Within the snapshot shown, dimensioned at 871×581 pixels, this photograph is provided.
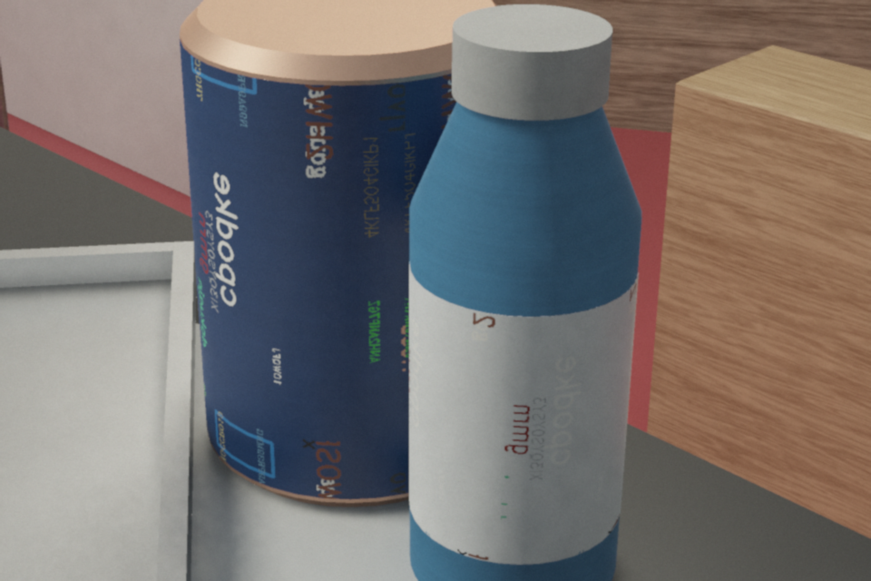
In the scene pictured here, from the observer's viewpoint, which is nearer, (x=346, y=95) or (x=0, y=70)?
(x=346, y=95)

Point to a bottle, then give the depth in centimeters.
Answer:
(522, 308), 28.7 centimeters

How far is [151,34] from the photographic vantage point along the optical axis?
2.600 metres

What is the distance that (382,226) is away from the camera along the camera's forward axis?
32.1cm

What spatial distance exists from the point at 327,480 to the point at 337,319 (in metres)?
0.042

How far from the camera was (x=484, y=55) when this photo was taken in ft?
0.906

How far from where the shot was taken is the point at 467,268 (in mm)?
287

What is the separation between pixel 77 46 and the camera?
9.123 ft

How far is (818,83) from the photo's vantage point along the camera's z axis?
1.717 metres

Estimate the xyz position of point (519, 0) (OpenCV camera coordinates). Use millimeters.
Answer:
(162, -560, 2941)

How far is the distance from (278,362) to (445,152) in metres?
0.074

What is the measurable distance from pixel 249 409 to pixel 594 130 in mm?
112

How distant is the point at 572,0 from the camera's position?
2917 millimetres

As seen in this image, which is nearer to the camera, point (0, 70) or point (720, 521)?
point (720, 521)

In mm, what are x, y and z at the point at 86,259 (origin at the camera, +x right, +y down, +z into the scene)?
(-103, -9, 450)

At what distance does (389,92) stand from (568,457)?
8.2 centimetres

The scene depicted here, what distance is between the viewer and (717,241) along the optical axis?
175.4 centimetres

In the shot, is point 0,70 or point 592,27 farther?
point 0,70
